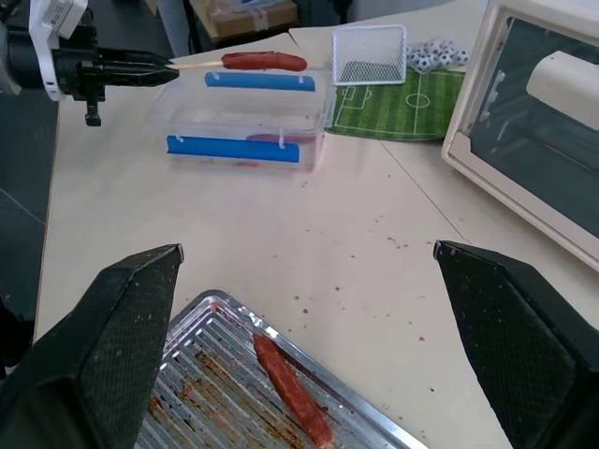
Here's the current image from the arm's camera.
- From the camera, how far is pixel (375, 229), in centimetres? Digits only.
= 38.6
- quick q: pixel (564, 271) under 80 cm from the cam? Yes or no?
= yes
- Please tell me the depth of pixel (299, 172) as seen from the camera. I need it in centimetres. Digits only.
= 45.1
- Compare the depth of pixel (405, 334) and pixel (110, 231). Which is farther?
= pixel (110, 231)
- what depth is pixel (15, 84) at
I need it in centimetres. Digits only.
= 32.9
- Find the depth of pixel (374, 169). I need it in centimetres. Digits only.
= 44.8
